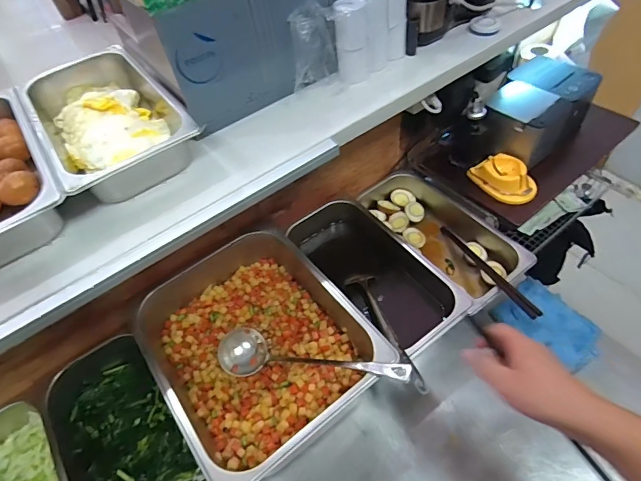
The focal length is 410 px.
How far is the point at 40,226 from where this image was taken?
1.580 ft

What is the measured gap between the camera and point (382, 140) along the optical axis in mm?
761

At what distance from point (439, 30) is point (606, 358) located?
1.936 feet

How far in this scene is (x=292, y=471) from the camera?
0.594m

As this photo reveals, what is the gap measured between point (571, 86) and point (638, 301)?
46.60 inches

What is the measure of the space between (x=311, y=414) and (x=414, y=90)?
1.623 ft

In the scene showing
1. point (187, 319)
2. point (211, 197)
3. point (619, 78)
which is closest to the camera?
point (211, 197)

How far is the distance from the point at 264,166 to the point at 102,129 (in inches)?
9.74

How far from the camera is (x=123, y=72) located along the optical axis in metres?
0.656

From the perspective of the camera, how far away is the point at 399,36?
635mm

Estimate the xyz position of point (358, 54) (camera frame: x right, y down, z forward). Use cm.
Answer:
(5.6, -27.5, 60.2)

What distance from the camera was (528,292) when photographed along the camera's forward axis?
702 mm

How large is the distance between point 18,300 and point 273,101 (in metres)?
0.412

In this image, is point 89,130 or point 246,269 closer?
point 89,130

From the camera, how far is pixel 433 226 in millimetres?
830

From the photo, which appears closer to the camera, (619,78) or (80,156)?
(80,156)

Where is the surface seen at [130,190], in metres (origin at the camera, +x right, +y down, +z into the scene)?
(-0.248, -0.065, 0.531)

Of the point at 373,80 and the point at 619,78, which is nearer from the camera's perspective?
the point at 373,80

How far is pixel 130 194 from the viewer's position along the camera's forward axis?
532 mm

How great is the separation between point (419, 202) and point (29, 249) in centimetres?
66.5

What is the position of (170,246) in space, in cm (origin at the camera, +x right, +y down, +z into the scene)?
(-18.4, 0.8, 50.0)

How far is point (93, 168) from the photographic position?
543 mm

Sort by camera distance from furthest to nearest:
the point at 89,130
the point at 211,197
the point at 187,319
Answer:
the point at 187,319 → the point at 89,130 → the point at 211,197
